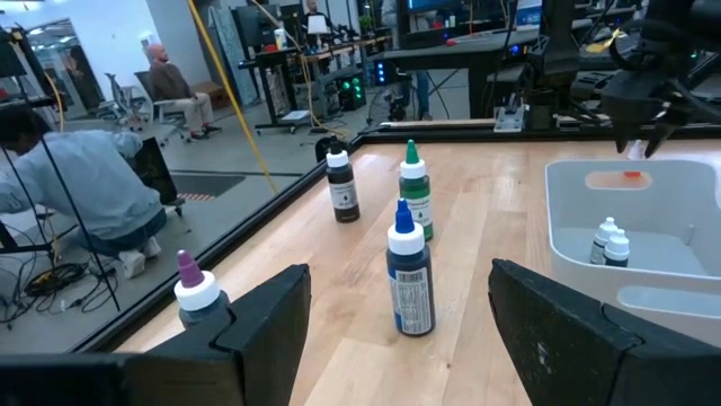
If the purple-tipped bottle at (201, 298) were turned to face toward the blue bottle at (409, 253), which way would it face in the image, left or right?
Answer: right
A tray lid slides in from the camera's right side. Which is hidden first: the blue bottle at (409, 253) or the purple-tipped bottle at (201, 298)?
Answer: the blue bottle
